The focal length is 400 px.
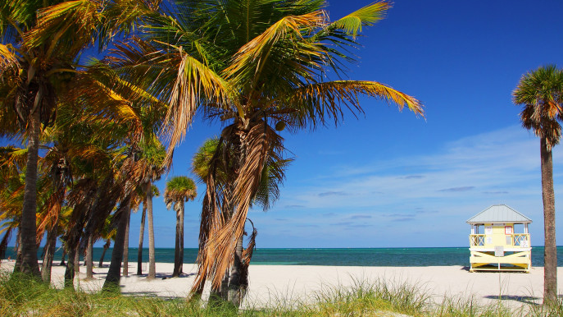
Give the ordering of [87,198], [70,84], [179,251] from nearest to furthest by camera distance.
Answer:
[70,84] < [87,198] < [179,251]

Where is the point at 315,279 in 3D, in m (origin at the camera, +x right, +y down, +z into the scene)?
(1.91, 6.97, 23.11)

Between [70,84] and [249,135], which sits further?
[70,84]

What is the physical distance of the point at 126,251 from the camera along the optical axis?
23.3m

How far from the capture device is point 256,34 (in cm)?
643

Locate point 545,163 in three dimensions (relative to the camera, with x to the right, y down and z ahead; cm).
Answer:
(785, 16, 1227)

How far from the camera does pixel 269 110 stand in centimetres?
704

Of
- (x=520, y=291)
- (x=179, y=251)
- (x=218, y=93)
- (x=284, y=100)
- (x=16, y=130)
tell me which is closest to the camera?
(x=218, y=93)

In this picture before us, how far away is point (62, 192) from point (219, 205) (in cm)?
894

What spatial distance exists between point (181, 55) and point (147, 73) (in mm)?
1120

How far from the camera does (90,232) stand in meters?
11.1

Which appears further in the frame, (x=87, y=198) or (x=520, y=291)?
(x=520, y=291)

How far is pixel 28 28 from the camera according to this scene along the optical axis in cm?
802

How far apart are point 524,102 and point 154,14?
11394 mm

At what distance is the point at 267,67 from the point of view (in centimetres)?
636

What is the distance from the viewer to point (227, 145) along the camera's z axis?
689 centimetres

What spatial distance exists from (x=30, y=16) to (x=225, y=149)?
4910 mm

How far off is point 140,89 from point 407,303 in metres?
5.72

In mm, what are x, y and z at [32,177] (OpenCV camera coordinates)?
(-5002, 385, 7788)

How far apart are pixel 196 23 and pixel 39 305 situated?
4.82 m

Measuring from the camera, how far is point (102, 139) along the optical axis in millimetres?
11793

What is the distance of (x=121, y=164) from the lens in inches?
539

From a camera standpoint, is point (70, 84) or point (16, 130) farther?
point (16, 130)
